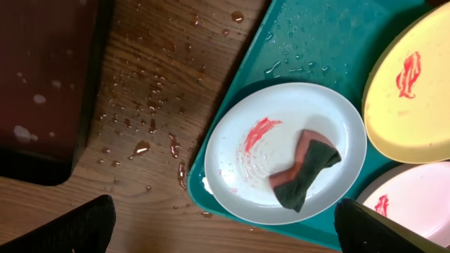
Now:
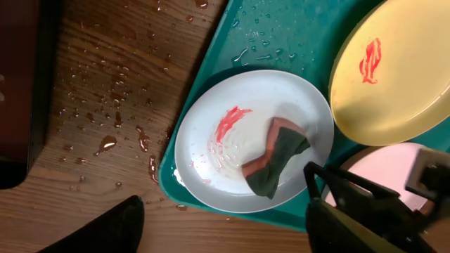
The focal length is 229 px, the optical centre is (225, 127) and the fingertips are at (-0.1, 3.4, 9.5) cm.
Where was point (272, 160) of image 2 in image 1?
[301, 173]
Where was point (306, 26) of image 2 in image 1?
[341, 39]
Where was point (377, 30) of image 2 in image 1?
[417, 44]
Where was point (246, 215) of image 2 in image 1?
[271, 227]
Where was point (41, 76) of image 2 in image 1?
[89, 84]
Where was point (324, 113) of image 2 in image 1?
[356, 127]
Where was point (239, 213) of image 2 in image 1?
[264, 224]
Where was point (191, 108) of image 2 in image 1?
[223, 118]
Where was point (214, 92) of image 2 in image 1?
[246, 103]
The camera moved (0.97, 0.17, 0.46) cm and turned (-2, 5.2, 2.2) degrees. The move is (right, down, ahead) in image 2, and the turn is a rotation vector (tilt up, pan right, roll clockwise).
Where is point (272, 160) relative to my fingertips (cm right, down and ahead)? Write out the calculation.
Same point in image 1: (301, 173)
Lens distortion: small
With the camera's turn undone = (301, 173) rotated by (2, -5.2, -2.2) degrees = (280, 161)
Disparity in x = 280 − 272 = 8 px, too small to triangulate
Estimated depth ≈ 26.5 cm
Right of the camera = (x − centre x) × depth / focal length = (272 − 225) × 26.5 / 229 = 5.4 cm
Down from the camera = (y − centre y) × depth / focal length = (160 − 127) × 26.5 / 229 = 3.8 cm
Offset = (right, down, depth) − fingertips = (5.4, 3.8, 26.5) − (-0.1, 3.4, 9.5) = (5.5, 0.4, 17.0) cm
Between the fingers? no
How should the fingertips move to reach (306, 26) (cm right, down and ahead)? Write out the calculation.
Same point in image 1: (341, 39)
Lens distortion: small
With the camera's turn undone = (341, 39) rotated by (2, -5.2, -2.2) degrees = (314, 30)
Disparity in x = 314 − 306 = 8 px, too small to triangulate
Estimated depth ≈ 23.0 cm
Right of the camera = (x − centre x) × depth / focal length = (306 − 225) × 23.0 / 229 = 8.1 cm
Down from the camera = (y − centre y) × depth / focal length = (26 − 127) × 23.0 / 229 = -10.1 cm
Offset = (right, down, depth) − fingertips = (8.1, -10.1, 23.0) − (-0.1, 3.4, 9.5) = (8.2, -13.5, 13.5) cm
Between the fingers? no
